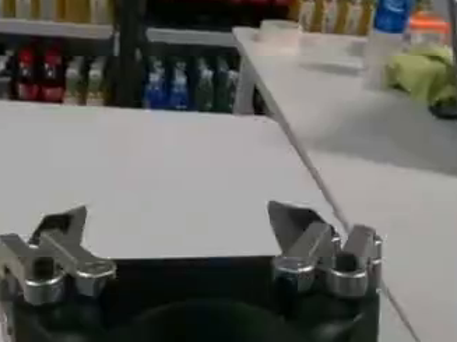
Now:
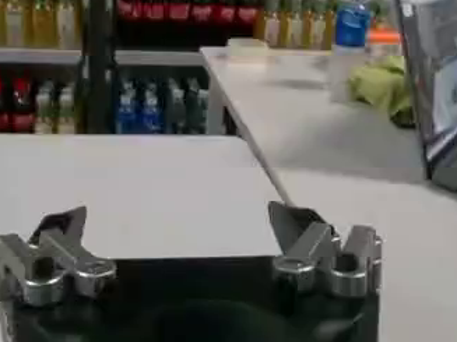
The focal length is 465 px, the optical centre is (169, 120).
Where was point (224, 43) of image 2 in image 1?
[257, 25]
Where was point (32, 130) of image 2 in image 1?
[61, 102]
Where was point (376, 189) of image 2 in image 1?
[412, 178]
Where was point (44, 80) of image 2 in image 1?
[74, 54]
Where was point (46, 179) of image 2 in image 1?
[78, 149]
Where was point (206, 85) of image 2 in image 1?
[236, 66]
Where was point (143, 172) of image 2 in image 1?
[174, 148]
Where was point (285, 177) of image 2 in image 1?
[318, 162]
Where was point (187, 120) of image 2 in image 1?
[215, 101]
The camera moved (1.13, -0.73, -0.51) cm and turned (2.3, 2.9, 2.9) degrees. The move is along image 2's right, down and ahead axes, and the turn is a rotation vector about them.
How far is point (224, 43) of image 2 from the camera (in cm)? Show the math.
Match in image 1: (257, 25)
Lens distortion: small
Without the rotation = (257, 25) rotated by (-2.3, -2.9, -2.9) degrees = (228, 41)
Disparity in x = 228 - 224 = 4 px, too small to triangulate
Depth by eye ≈ 146.0 cm
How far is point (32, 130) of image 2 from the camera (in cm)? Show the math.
Match in image 1: (61, 102)
Lens distortion: small
Without the rotation = (61, 102) rotated by (-2.3, -2.9, -2.9) degrees = (36, 127)
Disparity in x = 36 - 32 = 4 px, too small to triangulate
Depth by eye ≈ 145.0 cm
